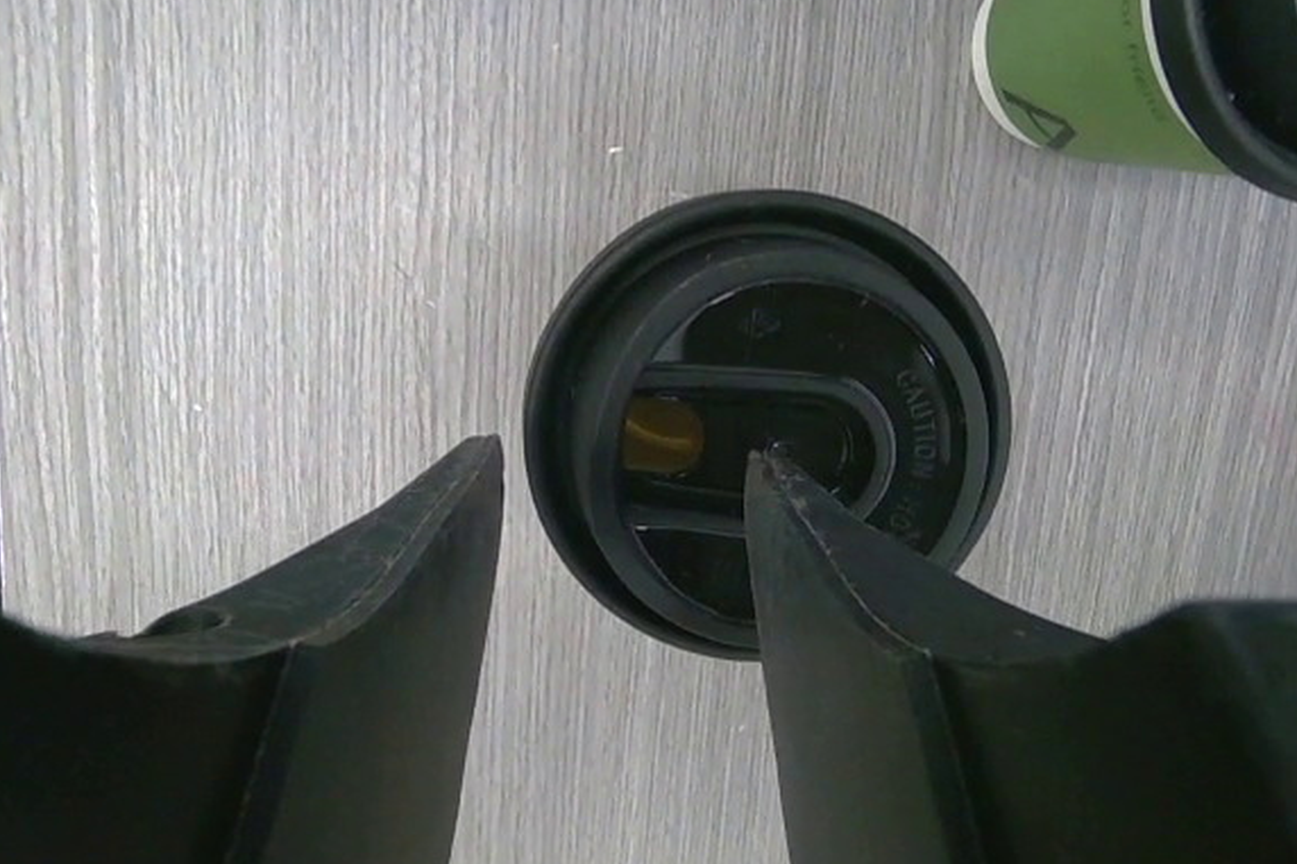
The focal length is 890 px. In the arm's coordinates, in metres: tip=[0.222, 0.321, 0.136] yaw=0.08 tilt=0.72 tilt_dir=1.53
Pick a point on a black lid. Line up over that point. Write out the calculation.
Black lid: at (747, 323)
Spot straight below the gripper: (618, 467)
Gap right in the image ≈ 0.023 m
Gap up in the image ≈ 0.023 m
Image right, in the arm's axes = (cos(yaw), sin(yaw)) = (cos(0.08), sin(0.08)) = (0.997, 0.080)
Image up, in the arm's axes = (-sin(yaw), cos(yaw)) = (-0.080, 0.997)
Move = gap right · image right + gap up · image up = 0.023 · (0.997, 0.080) + 0.023 · (-0.080, 0.997) = (0.021, 0.025) m
Goal = tip + move = (0.222, 0.321) + (0.021, 0.025) = (0.243, 0.346) m
Distance to move = √(0.021² + 0.025²) = 0.033 m
Lined up before the move (within 0.02 m)? 0.033 ≥ 0.02, so no
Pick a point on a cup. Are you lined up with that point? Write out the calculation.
Cup: at (1173, 28)
Spot straight below the gripper: (618, 467)
Gap right in the image ≈ 0.098 m
Gap up in the image ≈ 0.076 m
Image right, in the arm's axes = (cos(yaw), sin(yaw)) = (cos(0.08), sin(0.08)) = (0.997, 0.080)
Image up, in the arm's axes = (-sin(yaw), cos(yaw)) = (-0.080, 0.997)
Move = gap right · image right + gap up · image up = 0.098 · (0.997, 0.080) + 0.076 · (-0.080, 0.997) = (0.092, 0.084) m
Goal = tip + move = (0.222, 0.321) + (0.092, 0.084) = (0.314, 0.405) m
Distance to move = √(0.092² + 0.084²) = 0.125 m
Lined up (within 0.02 m)? 0.125 ≥ 0.02, so no
